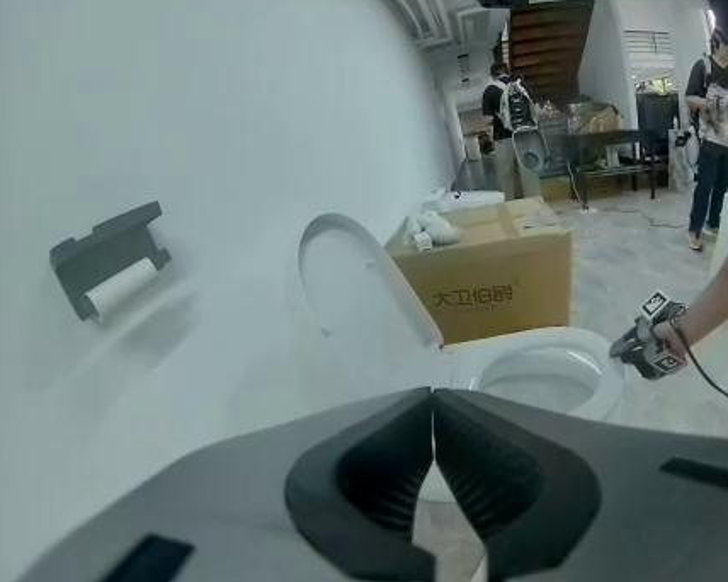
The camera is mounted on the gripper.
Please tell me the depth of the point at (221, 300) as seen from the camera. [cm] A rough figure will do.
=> 54 cm
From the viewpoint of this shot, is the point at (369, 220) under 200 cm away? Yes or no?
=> yes
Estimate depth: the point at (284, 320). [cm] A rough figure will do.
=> 68 cm
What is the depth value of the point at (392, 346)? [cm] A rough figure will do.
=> 65 cm
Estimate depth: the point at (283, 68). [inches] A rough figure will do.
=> 27 in
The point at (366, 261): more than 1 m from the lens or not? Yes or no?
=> no
